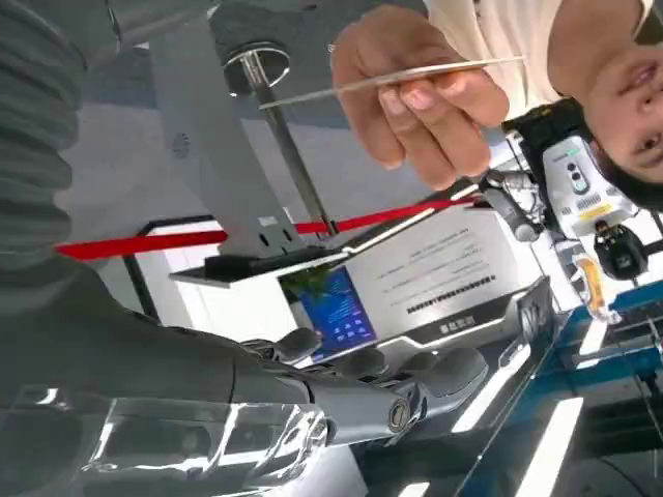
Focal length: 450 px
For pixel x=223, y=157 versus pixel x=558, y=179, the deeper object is pixel x=558, y=179.
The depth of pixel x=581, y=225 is 1.68 m.
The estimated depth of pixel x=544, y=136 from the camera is 1.75 m.
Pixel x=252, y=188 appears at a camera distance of 1.49 m.
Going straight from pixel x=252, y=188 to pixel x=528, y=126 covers 1.16 m.
